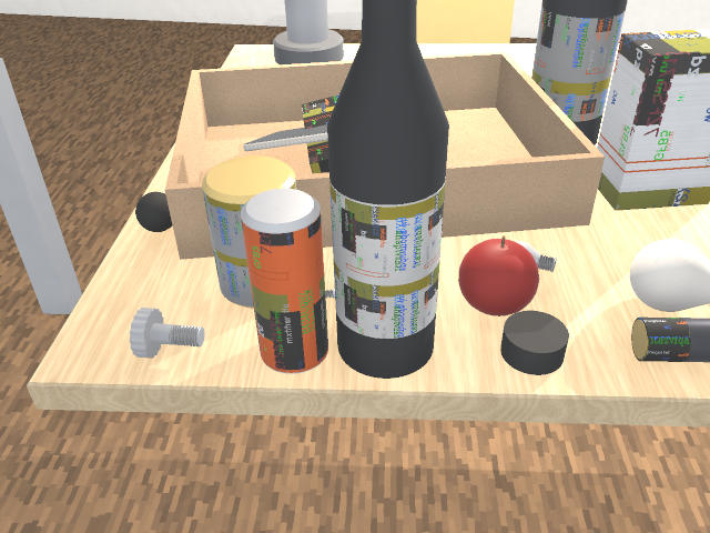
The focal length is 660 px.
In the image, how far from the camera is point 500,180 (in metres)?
0.611

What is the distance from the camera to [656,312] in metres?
0.546

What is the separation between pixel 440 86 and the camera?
857 mm

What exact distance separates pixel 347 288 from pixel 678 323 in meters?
0.246

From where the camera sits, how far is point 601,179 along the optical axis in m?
0.698

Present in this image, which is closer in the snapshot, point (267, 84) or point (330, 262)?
point (330, 262)

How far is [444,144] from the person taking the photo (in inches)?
15.80

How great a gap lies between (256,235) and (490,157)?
42.5 cm

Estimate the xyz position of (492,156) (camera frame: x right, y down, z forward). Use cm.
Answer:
(16.0, -12.9, 77.1)

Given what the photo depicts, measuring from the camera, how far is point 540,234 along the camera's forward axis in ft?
2.106

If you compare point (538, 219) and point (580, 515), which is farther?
point (580, 515)

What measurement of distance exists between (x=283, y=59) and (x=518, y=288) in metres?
0.654

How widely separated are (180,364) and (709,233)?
0.506 m

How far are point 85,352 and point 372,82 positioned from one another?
31.6 centimetres

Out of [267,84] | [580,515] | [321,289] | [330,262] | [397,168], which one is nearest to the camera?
[397,168]

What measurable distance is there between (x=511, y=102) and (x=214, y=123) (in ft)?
1.239

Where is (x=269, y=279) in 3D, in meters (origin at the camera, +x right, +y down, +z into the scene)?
(-0.058, 0.009, 0.441)

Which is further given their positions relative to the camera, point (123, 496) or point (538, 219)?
point (123, 496)

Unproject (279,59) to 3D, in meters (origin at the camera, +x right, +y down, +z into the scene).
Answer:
(-0.118, -0.322, 1.027)

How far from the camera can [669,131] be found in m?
0.626

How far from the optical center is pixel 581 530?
4.335ft

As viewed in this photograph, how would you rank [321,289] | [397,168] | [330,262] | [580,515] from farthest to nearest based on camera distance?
[580,515] > [330,262] > [321,289] > [397,168]

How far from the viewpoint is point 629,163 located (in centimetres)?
64.2
